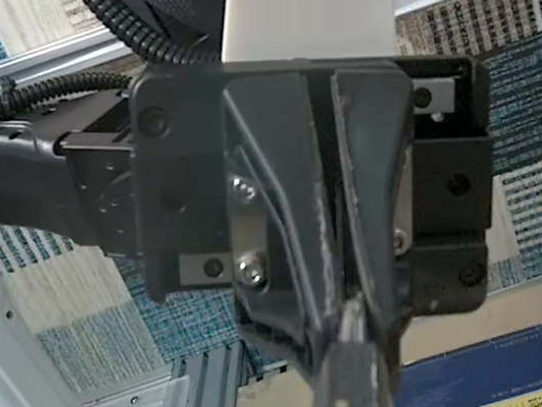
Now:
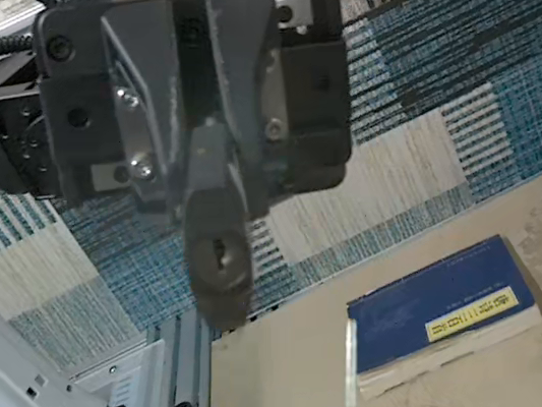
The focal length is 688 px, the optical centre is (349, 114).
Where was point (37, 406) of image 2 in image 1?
out of view
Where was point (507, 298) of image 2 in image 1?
out of view
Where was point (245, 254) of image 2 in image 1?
moved
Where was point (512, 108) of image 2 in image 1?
out of view
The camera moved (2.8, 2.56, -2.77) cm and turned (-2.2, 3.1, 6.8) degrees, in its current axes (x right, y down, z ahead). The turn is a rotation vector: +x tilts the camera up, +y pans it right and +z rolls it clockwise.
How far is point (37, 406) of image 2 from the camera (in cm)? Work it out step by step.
In image 1: out of view, so can't triangulate
Depth by eye ≈ 50.0 cm
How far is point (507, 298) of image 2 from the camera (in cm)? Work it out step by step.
In image 1: out of view, so can't triangulate
Depth by eye ≈ 66.4 cm
